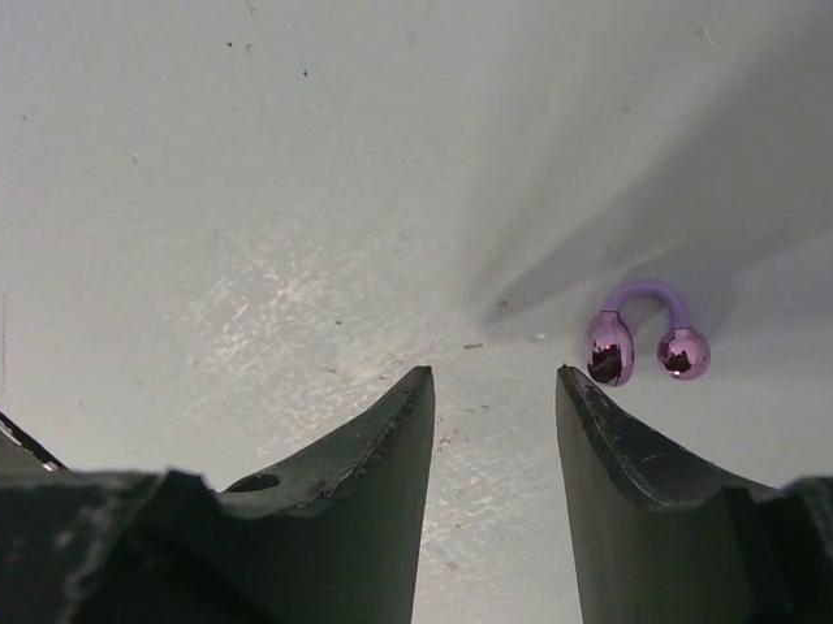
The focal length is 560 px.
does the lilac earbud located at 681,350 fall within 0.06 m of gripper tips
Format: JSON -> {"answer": true}
